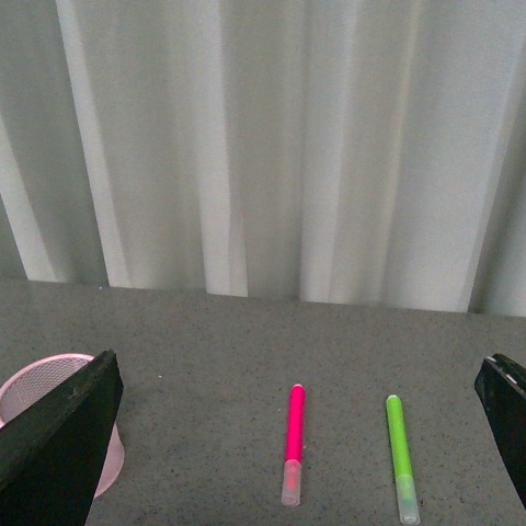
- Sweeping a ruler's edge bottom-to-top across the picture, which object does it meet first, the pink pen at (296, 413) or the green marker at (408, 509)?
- The green marker
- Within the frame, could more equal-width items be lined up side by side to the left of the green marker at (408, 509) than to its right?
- Yes
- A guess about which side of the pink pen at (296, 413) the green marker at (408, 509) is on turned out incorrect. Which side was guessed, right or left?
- Left
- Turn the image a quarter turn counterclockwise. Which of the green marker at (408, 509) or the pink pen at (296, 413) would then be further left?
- The pink pen
